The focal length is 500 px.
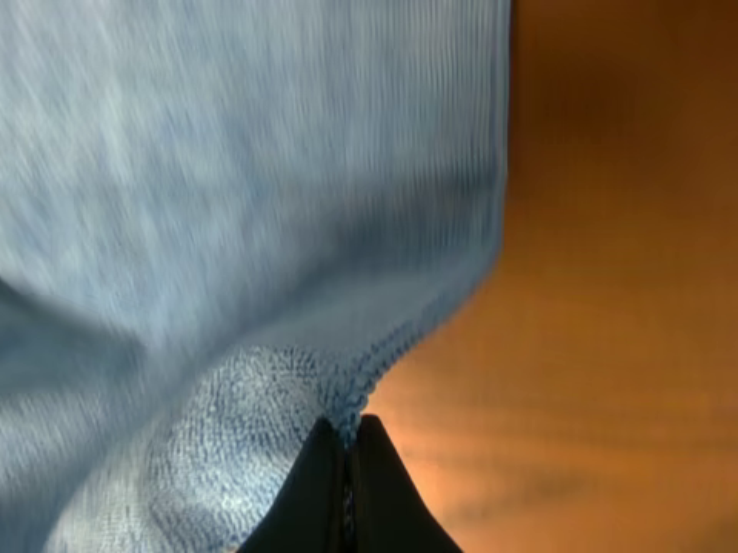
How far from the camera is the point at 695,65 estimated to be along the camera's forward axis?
0.547ft

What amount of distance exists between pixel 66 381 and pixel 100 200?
74 mm

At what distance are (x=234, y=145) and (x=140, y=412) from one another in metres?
0.11

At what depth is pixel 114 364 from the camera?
190 millimetres

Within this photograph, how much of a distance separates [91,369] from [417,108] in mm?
159

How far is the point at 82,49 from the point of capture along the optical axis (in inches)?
6.93

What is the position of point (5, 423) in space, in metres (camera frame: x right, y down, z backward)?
(-0.148, 0.060, -0.193)

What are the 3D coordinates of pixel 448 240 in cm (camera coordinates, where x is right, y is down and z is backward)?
(2.7, -1.3, -17.5)

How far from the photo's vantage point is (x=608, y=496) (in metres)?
0.18

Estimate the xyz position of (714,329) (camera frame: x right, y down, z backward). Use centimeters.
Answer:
(11.7, 1.8, -17.5)

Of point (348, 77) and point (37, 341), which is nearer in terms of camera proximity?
point (348, 77)

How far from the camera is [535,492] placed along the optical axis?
18.7 cm

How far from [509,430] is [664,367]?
5.7 cm

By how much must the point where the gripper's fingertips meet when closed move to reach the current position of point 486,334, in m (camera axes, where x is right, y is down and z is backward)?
(0.048, -0.014, -0.088)

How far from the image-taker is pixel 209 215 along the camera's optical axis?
0.18 m

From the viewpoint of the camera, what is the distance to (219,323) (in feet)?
0.61

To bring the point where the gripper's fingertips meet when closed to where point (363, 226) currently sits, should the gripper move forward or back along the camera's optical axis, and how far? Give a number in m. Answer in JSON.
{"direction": "forward", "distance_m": 0.083}

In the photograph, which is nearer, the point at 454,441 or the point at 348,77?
the point at 348,77

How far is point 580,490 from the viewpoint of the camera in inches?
7.31

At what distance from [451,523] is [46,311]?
179 mm

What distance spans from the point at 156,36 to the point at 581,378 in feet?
0.64

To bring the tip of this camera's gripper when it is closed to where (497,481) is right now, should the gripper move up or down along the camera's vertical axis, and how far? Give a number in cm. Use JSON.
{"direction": "down", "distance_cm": 4.2}

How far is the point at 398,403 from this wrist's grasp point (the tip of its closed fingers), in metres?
0.10

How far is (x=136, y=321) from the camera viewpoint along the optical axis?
189 mm
